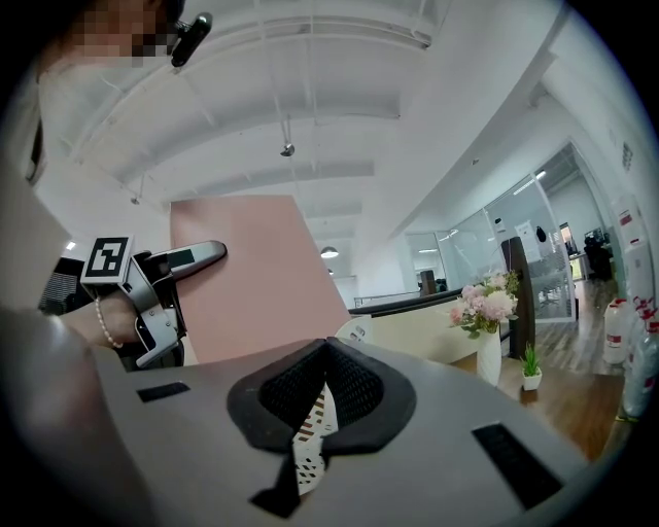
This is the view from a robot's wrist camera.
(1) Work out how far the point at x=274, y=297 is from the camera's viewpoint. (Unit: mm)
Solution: 201 mm
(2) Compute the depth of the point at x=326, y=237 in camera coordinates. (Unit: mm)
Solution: 5054 mm
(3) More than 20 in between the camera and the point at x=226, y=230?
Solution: no
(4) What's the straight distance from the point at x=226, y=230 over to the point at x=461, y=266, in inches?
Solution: 169.8 in
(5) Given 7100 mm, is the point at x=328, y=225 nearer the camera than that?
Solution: yes
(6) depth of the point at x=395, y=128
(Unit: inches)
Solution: 73.3 in
